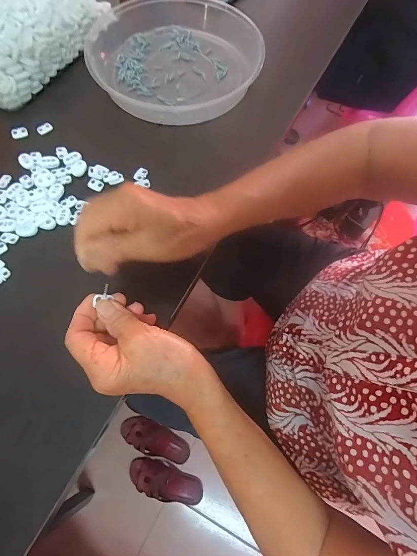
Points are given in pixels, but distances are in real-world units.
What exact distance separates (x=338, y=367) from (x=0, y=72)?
52.7cm

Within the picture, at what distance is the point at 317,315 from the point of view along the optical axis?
1.155ft

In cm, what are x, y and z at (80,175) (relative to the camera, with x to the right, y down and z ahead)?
(-15.7, -12.3, 37.2)

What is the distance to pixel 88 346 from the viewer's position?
0.222 meters

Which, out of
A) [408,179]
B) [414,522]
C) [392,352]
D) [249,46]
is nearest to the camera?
[414,522]

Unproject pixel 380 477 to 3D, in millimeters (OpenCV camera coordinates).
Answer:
(123, 144, 206)

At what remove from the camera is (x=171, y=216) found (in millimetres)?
238

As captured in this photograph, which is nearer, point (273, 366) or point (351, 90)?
point (273, 366)

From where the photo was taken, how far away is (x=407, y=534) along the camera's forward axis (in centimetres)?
17.4

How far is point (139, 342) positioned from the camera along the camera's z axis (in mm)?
223

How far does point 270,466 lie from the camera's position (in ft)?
0.806

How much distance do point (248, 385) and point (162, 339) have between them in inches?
9.31

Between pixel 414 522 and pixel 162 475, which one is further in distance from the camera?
pixel 162 475

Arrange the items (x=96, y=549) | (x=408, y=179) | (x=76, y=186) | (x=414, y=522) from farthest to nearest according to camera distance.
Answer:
(x=96, y=549) > (x=76, y=186) > (x=408, y=179) > (x=414, y=522)

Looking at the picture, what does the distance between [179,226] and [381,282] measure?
0.180 m

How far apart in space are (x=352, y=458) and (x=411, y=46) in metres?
1.022

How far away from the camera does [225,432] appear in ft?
0.759

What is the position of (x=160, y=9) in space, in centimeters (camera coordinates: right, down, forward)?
(-7.3, -40.9, 48.2)

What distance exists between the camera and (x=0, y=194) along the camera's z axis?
1.171 feet

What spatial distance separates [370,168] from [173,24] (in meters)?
0.415

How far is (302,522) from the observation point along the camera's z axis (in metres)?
0.236

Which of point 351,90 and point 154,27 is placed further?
point 351,90

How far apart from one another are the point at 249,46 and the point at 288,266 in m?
0.359
